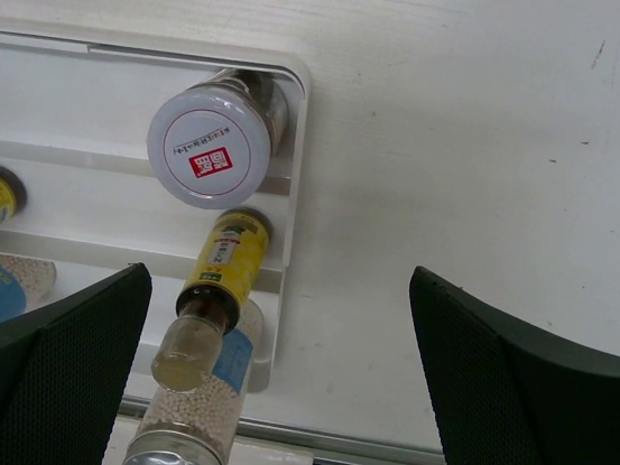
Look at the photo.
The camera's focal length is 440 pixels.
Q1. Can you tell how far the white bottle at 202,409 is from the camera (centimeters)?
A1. about 26.7 centimeters

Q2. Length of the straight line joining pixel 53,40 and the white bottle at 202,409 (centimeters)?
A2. about 23.7 centimeters

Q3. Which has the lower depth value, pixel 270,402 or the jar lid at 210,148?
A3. the jar lid at 210,148

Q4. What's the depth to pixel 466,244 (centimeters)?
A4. about 33.7 centimeters

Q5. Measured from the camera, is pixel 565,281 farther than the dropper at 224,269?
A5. yes

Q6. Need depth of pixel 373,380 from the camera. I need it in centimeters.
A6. about 40.6 centimeters

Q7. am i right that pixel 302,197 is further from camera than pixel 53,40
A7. yes

